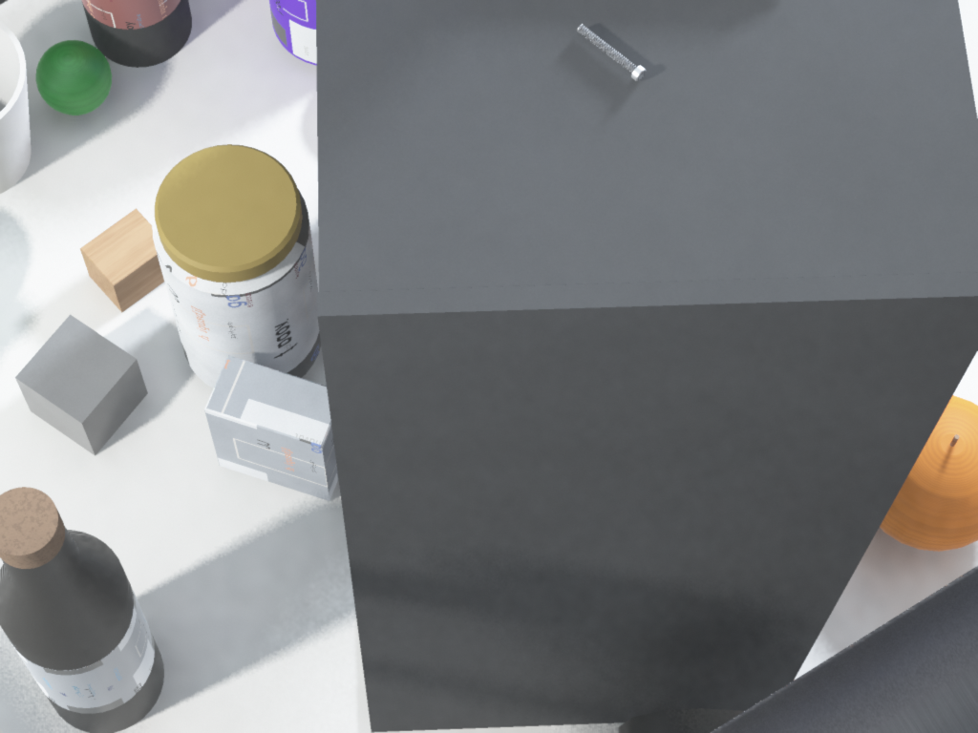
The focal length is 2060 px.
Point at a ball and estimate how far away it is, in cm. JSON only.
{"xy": [74, 77], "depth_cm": 116.1}
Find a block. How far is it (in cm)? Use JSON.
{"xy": [82, 385], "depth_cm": 107.7}
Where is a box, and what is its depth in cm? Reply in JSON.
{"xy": [273, 428], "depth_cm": 103.4}
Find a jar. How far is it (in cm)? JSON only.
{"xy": [238, 261], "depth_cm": 98.9}
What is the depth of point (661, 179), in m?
0.629
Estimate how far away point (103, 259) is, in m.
1.120
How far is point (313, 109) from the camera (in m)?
1.201
